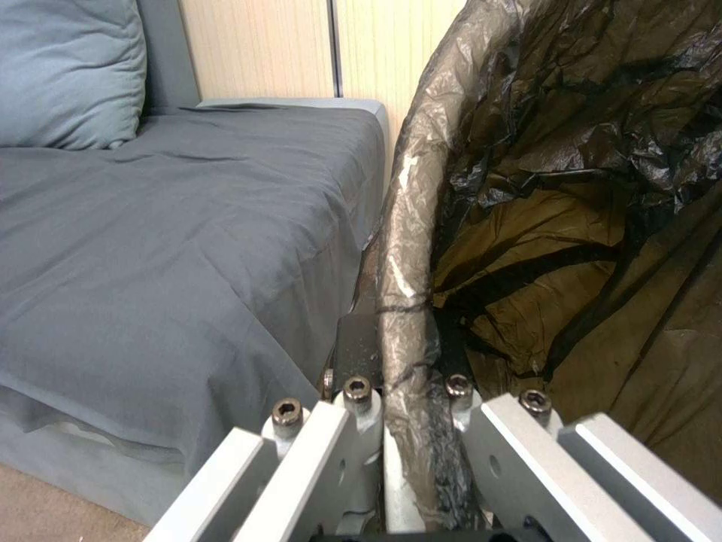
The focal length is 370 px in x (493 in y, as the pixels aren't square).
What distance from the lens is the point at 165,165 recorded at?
0.684 meters

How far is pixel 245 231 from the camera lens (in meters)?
0.478

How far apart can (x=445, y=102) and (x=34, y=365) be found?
44.0cm

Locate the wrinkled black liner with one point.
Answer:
(572, 226)

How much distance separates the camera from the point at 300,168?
628 millimetres

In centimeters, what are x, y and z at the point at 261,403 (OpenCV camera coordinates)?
(-10.0, 9.8, 37.8)

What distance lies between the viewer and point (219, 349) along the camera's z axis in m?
0.353

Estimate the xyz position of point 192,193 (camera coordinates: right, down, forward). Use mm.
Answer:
(-262, -96, 579)

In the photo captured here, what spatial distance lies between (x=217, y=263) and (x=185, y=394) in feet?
0.427

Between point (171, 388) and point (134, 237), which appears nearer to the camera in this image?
point (171, 388)

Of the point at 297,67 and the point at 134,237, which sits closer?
the point at 134,237

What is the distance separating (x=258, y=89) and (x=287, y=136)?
1.227 ft

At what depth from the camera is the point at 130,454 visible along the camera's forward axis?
392 millimetres

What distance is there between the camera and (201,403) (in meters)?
0.337

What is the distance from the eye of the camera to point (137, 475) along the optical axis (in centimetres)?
45.5

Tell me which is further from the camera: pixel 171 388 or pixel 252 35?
pixel 252 35

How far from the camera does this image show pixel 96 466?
0.490 meters

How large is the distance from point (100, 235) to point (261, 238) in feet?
0.764
